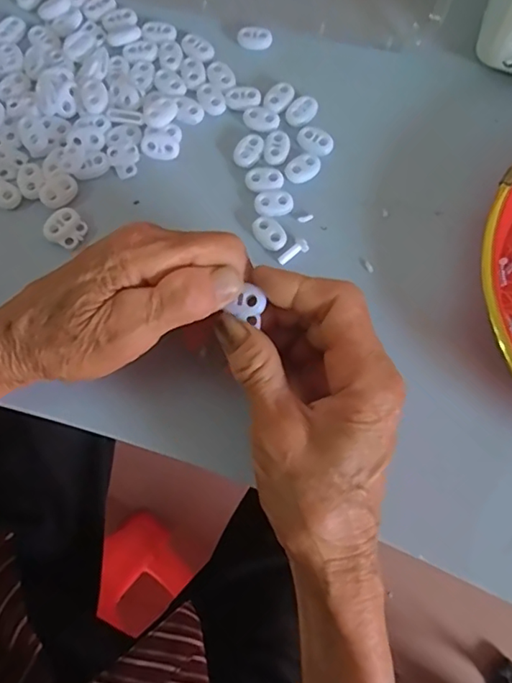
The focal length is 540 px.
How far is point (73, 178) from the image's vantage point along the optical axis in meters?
0.315

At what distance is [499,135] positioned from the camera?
0.333m

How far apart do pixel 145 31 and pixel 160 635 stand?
411mm

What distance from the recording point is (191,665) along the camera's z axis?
1.254 ft

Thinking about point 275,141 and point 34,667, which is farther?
point 34,667

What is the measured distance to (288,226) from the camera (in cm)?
31.0

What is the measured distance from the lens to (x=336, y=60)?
343 mm

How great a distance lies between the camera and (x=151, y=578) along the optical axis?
0.698m

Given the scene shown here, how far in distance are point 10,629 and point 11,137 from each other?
0.329 meters

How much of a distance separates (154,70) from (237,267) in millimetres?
177

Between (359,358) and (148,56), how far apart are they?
0.807 feet

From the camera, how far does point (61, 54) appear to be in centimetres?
33.5

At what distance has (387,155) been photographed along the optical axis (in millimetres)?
327

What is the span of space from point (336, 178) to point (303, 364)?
0.409 feet

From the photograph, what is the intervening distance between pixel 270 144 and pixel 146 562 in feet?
2.003

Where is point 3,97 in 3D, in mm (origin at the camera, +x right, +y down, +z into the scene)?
(-152, -147, 327)

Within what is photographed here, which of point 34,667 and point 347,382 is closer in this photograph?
point 347,382

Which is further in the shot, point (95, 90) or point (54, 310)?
point (95, 90)

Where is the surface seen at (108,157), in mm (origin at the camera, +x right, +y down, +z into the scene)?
(-87, -109, 320)

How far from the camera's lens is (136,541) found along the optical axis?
80.1 centimetres

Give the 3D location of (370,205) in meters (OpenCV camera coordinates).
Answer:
(0.067, -0.080, 0.318)

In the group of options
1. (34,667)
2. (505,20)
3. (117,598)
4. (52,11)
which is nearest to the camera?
(505,20)

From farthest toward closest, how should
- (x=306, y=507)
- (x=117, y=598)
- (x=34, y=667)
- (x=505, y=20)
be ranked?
(x=117, y=598) → (x=34, y=667) → (x=505, y=20) → (x=306, y=507)
